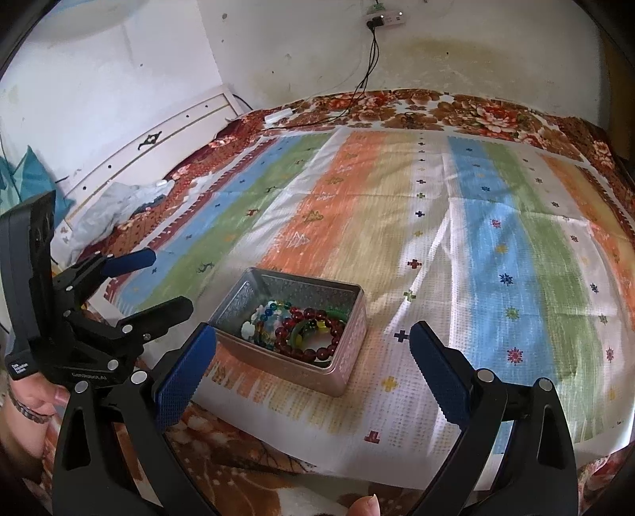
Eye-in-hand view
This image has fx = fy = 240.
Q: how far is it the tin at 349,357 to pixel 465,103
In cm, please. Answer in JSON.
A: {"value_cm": 103.5}
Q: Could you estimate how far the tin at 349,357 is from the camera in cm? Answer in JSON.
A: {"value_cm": 21.1}
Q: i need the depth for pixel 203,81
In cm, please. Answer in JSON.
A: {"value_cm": 100.3}
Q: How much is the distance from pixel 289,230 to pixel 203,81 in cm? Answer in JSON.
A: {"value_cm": 126.7}
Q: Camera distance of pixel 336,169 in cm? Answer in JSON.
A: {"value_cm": 56.9}
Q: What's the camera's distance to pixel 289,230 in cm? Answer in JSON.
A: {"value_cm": 43.1}
